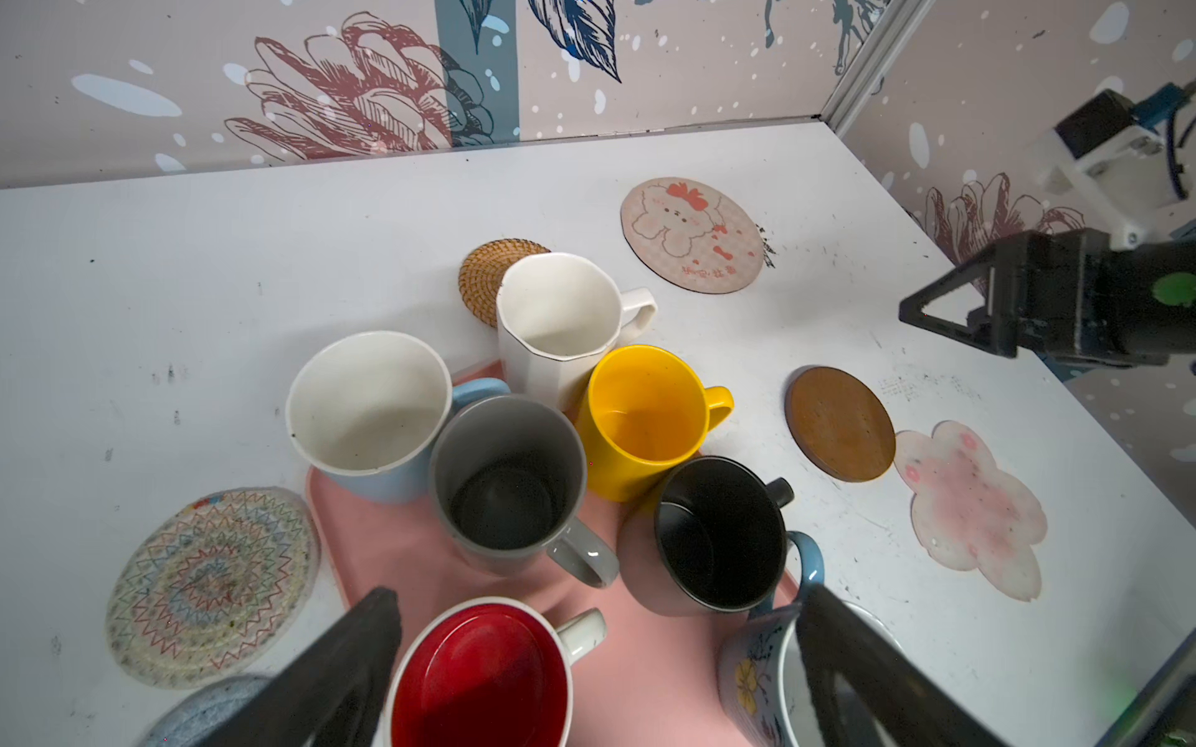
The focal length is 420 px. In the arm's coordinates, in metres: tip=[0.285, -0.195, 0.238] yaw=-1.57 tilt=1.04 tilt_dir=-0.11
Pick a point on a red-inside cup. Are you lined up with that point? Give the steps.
Red-inside cup: pixel (478, 673)
Spot straight below the gripper: (536, 633)
Gap right in the picture ≈ -0.029 m
Gap up in the picture ≈ -0.018 m
Picture right, in the arm's axes = (cos(yaw), sin(yaw)) = (cos(-1.57), sin(-1.57)) = (0.001, -1.000)
Picture up, in the arm's axes = (-sin(yaw), cos(yaw)) = (1.000, 0.001)
Move = gap right · picture right + gap up · picture up = -0.029 · (0.001, -1.000) + (-0.018) · (1.000, 0.001) = (-0.018, 0.029) m
Target = tip + move = (0.285, -0.195) + (-0.018, 0.029) = (0.267, -0.166) m
Distance to move = √((-0.018)² + 0.029²) = 0.034 m
Lined up (within 0.02 m)? 0.034 ≥ 0.02, so no
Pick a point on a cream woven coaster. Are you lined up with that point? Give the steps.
Cream woven coaster: pixel (213, 586)
Spot straight below the gripper: (536, 633)
Gap right in the picture ≈ -0.196 m
Gap up in the picture ≈ 0.026 m
Picture right, in the arm's axes = (cos(yaw), sin(yaw)) = (cos(-1.57), sin(-1.57)) = (0.001, -1.000)
Picture up, in the arm's axes = (-sin(yaw), cos(yaw)) = (1.000, 0.001)
Move = gap right · picture right + gap up · picture up = -0.196 · (0.001, -1.000) + 0.026 · (1.000, 0.001) = (0.026, 0.196) m
Target = tip + move = (0.285, -0.195) + (0.026, 0.196) = (0.311, 0.001) m
Distance to move = √(0.026² + 0.196²) = 0.198 m
Lined up (within 0.02 m)? 0.198 ≥ 0.02, so no
